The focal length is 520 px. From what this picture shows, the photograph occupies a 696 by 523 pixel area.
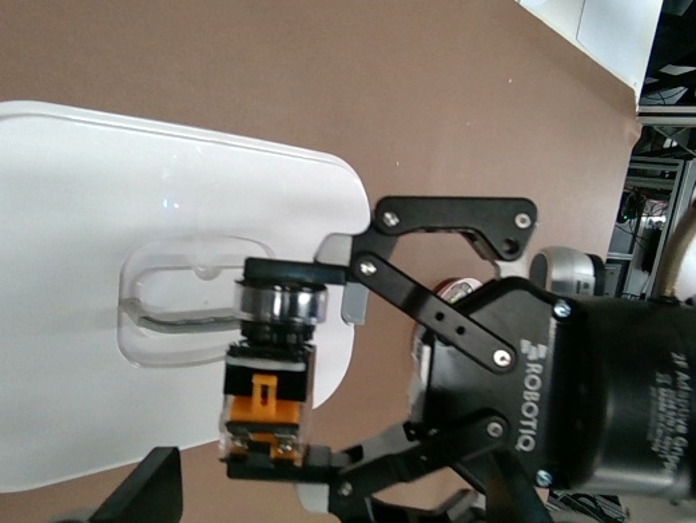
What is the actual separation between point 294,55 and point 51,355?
15.48 inches

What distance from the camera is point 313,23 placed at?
57.3cm

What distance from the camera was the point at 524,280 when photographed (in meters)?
0.181

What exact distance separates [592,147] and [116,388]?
3.495 feet

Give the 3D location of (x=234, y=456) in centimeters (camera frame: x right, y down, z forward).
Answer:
(-3.7, 6.3, 16.7)

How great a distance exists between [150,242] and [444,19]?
0.550 m

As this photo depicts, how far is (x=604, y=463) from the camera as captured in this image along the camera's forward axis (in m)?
0.159

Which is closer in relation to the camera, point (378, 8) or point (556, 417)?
point (556, 417)

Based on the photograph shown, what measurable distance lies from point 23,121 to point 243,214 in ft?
0.488

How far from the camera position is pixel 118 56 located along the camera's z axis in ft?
1.480

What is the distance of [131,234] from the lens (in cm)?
33.6

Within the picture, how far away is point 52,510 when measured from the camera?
0.492 m

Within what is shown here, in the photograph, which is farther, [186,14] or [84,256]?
[186,14]

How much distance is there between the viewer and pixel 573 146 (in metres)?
1.041

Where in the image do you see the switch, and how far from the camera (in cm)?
[266, 388], 16.5 cm

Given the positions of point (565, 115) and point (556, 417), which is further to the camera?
point (565, 115)

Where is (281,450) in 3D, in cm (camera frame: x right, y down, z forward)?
(-2.2, 6.2, 16.7)

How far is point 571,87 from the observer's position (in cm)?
98.3
